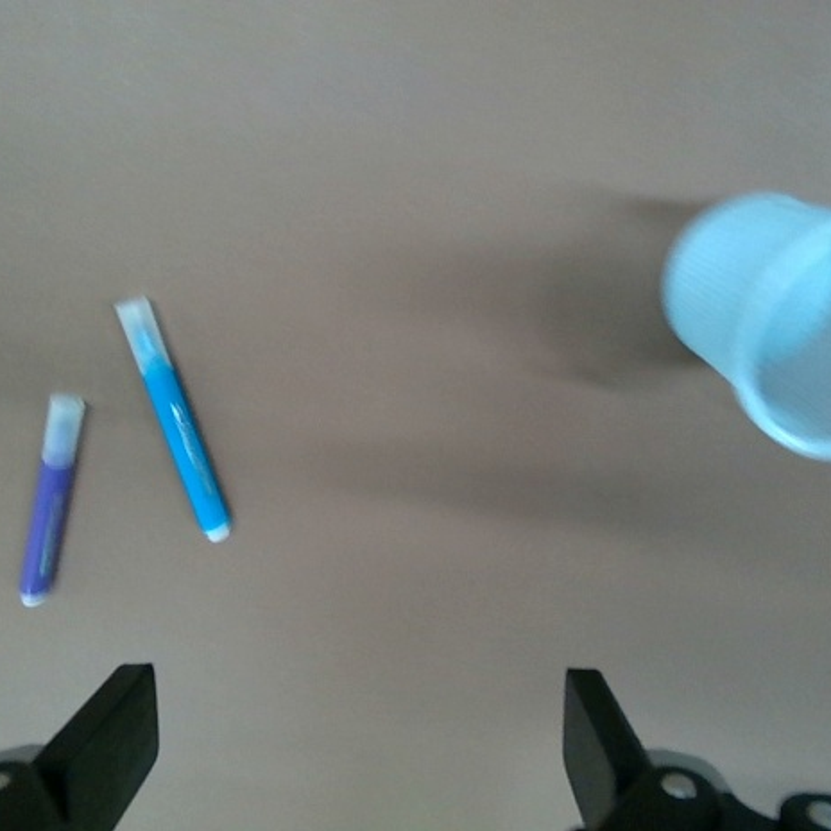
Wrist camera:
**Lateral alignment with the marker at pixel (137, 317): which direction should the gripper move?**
left

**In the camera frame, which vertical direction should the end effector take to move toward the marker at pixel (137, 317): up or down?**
up

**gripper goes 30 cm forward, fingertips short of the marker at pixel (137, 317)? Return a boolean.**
false

